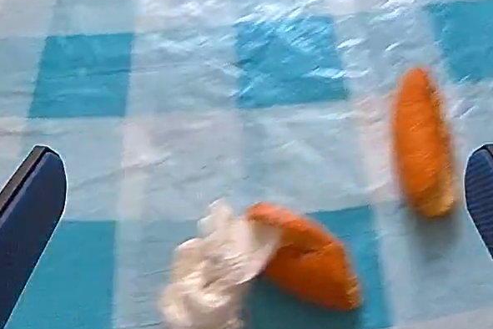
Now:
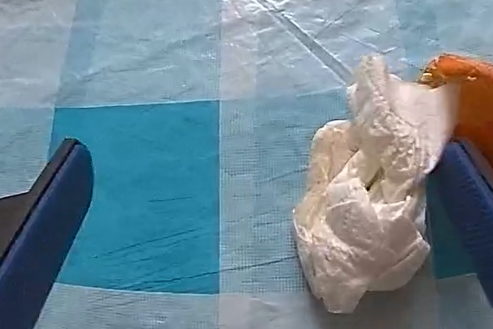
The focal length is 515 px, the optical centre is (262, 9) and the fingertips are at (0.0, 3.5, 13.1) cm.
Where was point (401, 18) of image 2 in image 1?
[245, 171]
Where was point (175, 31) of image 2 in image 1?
[90, 170]
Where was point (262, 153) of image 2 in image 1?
[143, 256]
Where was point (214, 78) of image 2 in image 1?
[114, 205]
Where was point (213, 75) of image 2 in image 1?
[114, 203]
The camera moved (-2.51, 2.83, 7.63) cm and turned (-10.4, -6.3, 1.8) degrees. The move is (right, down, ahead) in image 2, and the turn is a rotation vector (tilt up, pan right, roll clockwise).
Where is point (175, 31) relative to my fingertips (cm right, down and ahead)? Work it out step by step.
Match in image 1: (90, 170)
Lens distortion: too large to triangulate
Depth by eye ≈ 16.7 cm
Right of the camera = (x − centre x) × depth / focal length = (175 − 262) × 16.7 / 515 = -2.8 cm
Down from the camera = (y − centre y) × depth / focal length = (31 − 9) × 16.7 / 515 = 0.7 cm
From the fingertips = (right, down, depth) − fingertips = (-2.8, 0.7, 16.7) − (0.0, 3.5, 13.1) = (-2.8, -2.8, 3.6) cm
Is that point where the fingertips would close? no
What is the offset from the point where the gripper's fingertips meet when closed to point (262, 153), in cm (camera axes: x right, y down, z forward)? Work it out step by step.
Match in image 1: (143, 256)
Lens distortion: too large to triangulate
Depth by eye ≈ 14.0 cm
Right of the camera = (x − centre x) × depth / focal length = (262 − 262) × 14.0 / 515 = 0.0 cm
Down from the camera = (y − centre y) × depth / focal length = (153 − 9) × 14.0 / 515 = 3.9 cm
From the fingertips = (right, down, depth) − fingertips = (0.0, 3.9, 14.0) − (0.0, 3.5, 13.1) = (0.0, 0.4, 0.9) cm
Is that point where the fingertips would close? maybe
